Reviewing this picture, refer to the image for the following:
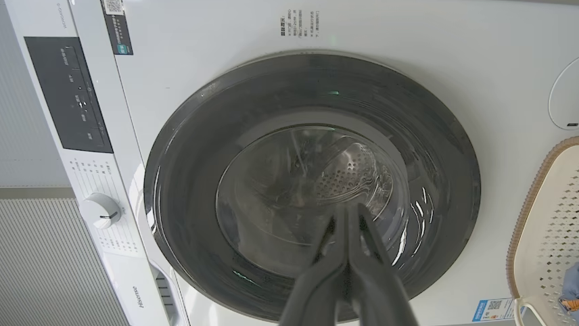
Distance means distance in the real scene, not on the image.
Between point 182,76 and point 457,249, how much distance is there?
45.1 cm

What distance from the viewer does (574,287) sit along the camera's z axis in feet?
1.352

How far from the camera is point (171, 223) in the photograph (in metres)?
0.485

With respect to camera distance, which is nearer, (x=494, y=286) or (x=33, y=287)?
(x=494, y=286)

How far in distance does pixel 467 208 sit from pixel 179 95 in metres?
0.407

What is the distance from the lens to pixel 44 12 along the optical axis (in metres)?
0.409

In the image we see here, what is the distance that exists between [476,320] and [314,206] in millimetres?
405

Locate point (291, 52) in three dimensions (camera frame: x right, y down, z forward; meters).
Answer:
(0.002, -0.126, 0.386)

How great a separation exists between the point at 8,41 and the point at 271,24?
1.193 m

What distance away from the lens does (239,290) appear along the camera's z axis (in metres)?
0.561

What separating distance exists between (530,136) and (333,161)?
283 millimetres

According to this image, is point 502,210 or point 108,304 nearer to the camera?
point 502,210

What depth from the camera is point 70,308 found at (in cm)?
181.3

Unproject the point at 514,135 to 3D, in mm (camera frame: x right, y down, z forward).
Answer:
(310, -38, 425)

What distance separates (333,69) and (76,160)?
38.6cm

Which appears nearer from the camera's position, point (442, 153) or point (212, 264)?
point (442, 153)

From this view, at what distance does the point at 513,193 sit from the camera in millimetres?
469

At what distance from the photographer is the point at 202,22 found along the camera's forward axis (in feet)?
1.259

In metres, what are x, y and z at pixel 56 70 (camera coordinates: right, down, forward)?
(-0.284, -0.113, 0.443)

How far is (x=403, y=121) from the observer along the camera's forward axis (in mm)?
390

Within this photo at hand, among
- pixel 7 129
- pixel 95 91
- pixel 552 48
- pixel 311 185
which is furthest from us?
pixel 7 129

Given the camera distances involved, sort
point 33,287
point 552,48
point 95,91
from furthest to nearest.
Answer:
point 33,287, point 95,91, point 552,48

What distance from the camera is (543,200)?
1.422ft
